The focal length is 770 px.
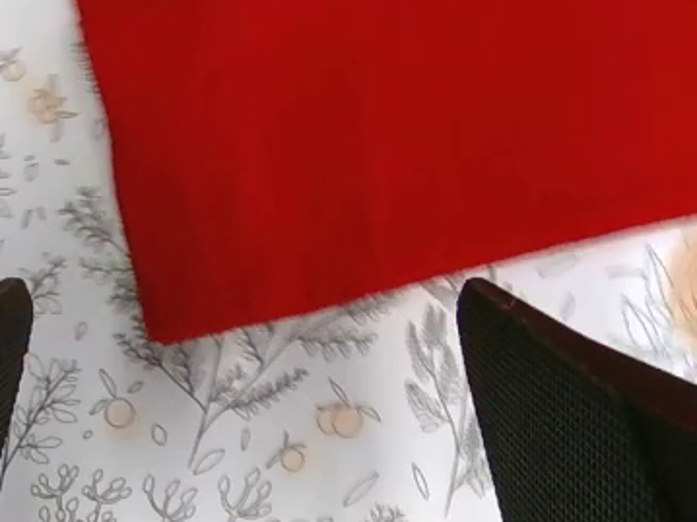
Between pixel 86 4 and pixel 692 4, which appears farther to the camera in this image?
pixel 692 4

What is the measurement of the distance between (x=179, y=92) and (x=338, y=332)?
87 millimetres

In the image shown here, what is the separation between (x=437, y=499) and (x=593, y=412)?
0.159 metres

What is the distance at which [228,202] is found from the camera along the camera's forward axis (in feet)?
0.728

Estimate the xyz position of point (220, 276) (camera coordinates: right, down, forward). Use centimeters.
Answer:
(-3.8, 0.4, 22.1)

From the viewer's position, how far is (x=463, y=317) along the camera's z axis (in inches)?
6.06

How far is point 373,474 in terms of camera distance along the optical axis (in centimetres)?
24.2

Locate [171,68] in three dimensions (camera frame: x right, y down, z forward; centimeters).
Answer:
(-5.2, -5.6, 21.6)

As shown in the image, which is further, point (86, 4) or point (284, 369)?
point (284, 369)

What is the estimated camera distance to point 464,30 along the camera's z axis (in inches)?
8.91

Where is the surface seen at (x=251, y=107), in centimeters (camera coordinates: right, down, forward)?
(-2.9, -4.5, 22.1)

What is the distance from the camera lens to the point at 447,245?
232 millimetres

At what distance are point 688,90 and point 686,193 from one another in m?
0.031

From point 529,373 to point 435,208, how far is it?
11.8 centimetres

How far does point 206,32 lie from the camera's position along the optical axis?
8.55 inches

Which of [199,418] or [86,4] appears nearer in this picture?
[86,4]

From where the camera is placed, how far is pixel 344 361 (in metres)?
0.237

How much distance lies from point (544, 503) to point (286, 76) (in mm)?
147

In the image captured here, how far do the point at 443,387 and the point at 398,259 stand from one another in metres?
0.043

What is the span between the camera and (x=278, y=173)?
0.224 meters

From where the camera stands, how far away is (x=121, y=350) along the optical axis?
8.94 inches
